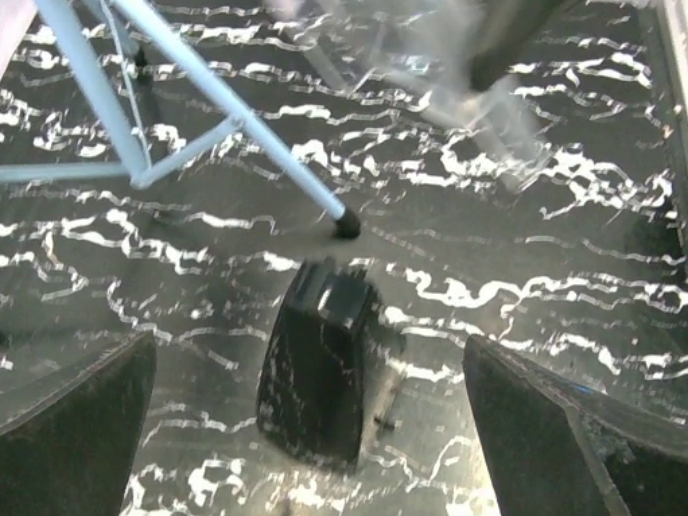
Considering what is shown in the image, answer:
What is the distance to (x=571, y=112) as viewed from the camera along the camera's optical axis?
559 millimetres

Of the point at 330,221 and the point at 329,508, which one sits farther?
the point at 330,221

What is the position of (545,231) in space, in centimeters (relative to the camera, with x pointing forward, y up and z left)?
(49.1, 2.4, -18.3)

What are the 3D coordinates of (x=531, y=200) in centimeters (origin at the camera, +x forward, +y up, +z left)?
(50.6, 5.4, -17.5)

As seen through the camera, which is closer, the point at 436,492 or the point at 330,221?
the point at 436,492

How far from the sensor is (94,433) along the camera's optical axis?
105 millimetres

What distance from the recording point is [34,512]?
0.268ft

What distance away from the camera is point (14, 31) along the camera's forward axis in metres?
0.601

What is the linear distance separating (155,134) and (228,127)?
0.658 ft

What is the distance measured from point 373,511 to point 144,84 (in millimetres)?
483

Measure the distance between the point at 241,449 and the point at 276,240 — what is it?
0.184m

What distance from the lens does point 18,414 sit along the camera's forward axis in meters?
0.082

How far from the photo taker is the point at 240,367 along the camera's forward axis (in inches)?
16.65

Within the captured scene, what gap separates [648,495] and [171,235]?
0.460 metres

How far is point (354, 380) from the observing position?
10.76 inches

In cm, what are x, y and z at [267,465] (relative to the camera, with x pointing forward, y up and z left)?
(38.7, -15.6, 5.8)

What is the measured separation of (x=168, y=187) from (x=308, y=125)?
6.06 inches

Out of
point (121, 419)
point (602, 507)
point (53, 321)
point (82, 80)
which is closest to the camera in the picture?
point (602, 507)

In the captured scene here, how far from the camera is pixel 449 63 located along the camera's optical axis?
0.109 m

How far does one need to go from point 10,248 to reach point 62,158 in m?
0.108

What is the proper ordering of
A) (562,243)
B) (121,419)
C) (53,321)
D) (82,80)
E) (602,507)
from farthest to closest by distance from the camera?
(562,243), (53,321), (82,80), (121,419), (602,507)

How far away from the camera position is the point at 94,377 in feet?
0.345
